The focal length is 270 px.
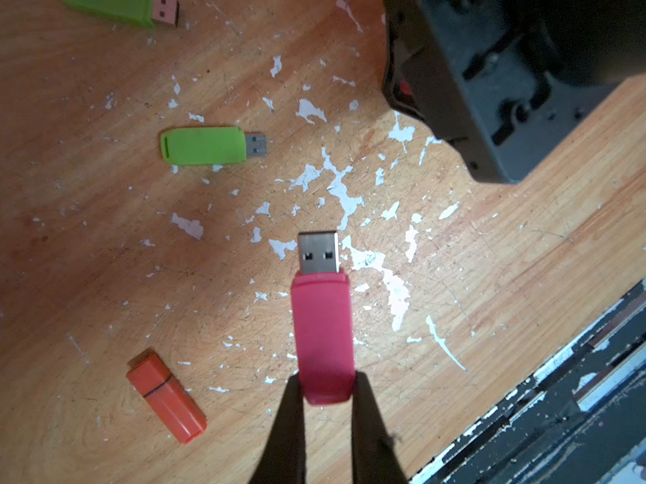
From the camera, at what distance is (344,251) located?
17.4 centimetres

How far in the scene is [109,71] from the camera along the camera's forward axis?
0.477 ft

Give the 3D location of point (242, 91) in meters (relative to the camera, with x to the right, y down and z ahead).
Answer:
(-0.046, -0.081, 0.154)

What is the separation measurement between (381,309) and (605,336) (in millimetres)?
193

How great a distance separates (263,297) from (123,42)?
15.1 centimetres

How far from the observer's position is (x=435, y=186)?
17.5 centimetres

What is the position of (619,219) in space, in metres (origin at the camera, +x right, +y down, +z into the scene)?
(0.224, -0.016, 0.197)

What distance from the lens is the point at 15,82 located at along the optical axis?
0.14m

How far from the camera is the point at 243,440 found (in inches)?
7.24

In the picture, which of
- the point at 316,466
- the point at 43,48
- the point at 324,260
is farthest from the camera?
the point at 316,466

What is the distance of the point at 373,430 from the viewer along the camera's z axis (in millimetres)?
69

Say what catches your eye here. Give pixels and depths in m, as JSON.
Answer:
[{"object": "red USB drive", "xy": [323, 335], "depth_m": 0.084}, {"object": "green drive", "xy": [203, 145], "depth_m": 0.148}, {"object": "orange drive", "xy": [166, 396], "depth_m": 0.167}]

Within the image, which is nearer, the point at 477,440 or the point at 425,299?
the point at 425,299

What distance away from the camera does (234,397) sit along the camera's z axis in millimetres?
179

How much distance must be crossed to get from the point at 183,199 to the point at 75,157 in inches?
2.26

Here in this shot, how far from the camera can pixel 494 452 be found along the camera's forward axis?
213 mm

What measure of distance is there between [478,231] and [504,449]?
16.7cm

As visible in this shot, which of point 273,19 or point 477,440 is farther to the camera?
point 477,440
